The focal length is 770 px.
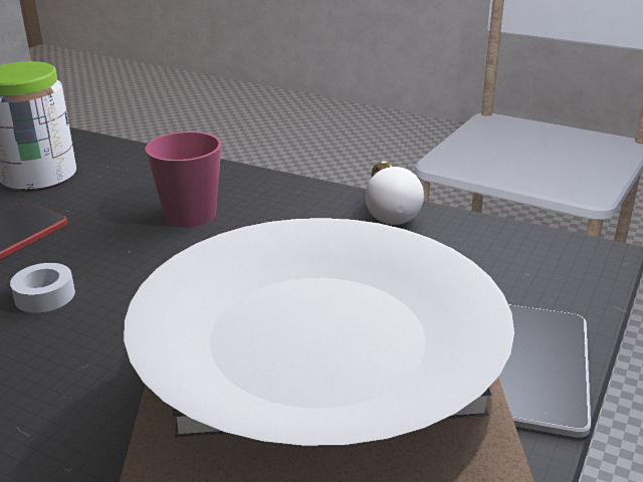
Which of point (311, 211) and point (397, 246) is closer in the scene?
point (397, 246)

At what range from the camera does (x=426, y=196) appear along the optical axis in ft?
5.86

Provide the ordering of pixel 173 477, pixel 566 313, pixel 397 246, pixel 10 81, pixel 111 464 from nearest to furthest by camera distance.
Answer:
pixel 173 477
pixel 111 464
pixel 397 246
pixel 566 313
pixel 10 81

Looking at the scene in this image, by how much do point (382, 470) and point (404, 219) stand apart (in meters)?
0.39

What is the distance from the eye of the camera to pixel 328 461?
420mm

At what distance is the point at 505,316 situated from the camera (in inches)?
18.39

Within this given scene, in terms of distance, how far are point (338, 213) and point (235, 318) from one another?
0.34 m

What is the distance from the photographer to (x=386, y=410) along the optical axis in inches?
16.45

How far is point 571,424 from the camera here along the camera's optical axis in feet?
1.75

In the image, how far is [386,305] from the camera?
1.685 ft

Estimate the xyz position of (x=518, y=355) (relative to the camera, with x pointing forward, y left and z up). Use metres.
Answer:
(0.598, -0.150, -0.088)

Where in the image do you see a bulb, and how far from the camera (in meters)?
(393, 194), 0.761 meters

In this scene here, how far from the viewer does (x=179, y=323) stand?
484 millimetres

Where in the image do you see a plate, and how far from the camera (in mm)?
(318, 331), 489 mm

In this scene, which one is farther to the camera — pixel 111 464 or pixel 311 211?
pixel 311 211

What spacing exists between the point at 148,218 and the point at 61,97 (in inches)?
7.10

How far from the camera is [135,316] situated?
0.47 m

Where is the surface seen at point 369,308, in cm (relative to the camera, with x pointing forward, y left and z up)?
(51.1, -3.1, -4.5)

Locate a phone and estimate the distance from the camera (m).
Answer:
(548, 373), 0.580 m

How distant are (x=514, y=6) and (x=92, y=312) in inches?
60.08

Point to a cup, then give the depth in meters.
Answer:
(186,178), 0.759 meters
